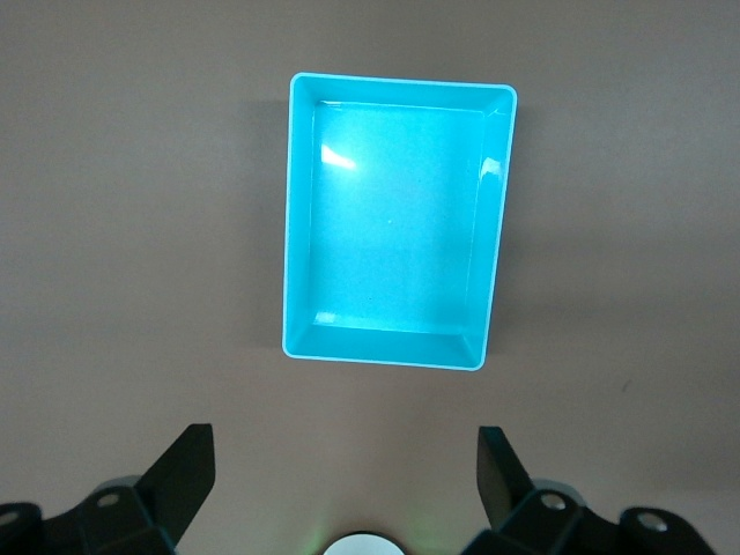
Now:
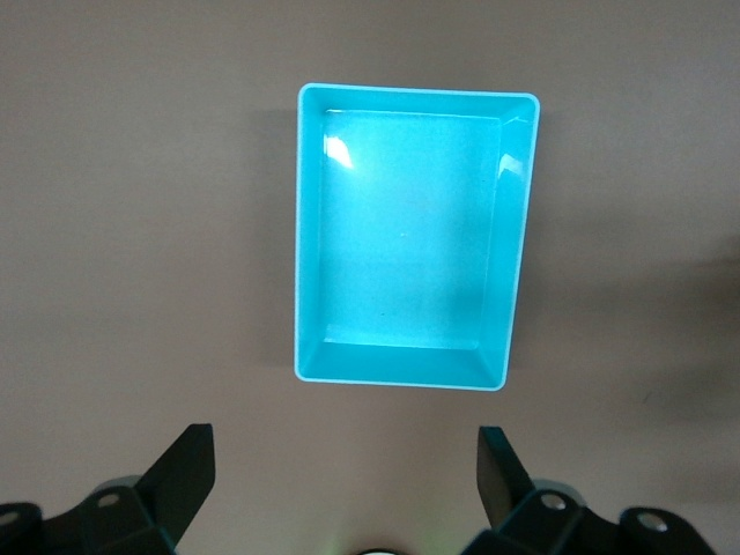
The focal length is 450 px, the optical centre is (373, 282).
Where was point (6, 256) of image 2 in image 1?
[10, 236]
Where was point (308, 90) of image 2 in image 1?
[299, 79]
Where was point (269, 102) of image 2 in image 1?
[264, 93]
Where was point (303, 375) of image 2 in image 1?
[291, 352]
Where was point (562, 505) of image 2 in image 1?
on the gripper
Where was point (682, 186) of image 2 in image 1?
[659, 180]
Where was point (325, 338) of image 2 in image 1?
[314, 321]
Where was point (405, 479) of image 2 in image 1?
[390, 461]
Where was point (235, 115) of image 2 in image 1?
[231, 105]
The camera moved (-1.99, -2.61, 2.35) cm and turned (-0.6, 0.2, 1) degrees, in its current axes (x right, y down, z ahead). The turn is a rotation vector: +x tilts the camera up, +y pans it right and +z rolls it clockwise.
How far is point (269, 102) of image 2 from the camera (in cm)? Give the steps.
In image 1: (264, 93)
Lens distortion: small
Corrected for the turn = (264, 93) rotated by (0.6, -0.2, -1) degrees = (259, 89)
Disparity in y = 89 - 102 = -13 px
Pixels from centre = 89 - 282 = -193 px
Depth = (focal length × move down - pixels from centre × move ahead) / disparity = (450 × (-2.61) - (-193) × 2.35) / (-13) = (-1174.5 - (-453.55)) / (-13) = -720.95 / (-13) = 55.5 cm
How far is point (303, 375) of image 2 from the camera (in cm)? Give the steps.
In image 1: (291, 352)
Lens distortion: small
Corrected for the turn = (291, 352) rotated by (0.6, -0.2, -1) degrees = (291, 349)
Disparity in y = 349 - 375 = -26 px
Pixels from centre = 349 - 282 = 67 px
Depth = (focal length × move down - pixels from centre × move ahead) / disparity = (450 × (-2.61) - 67 × 2.35) / (-26) = (-1174.5 - 157.45) / (-26) = -1331.95 / (-26) = 51.2 cm
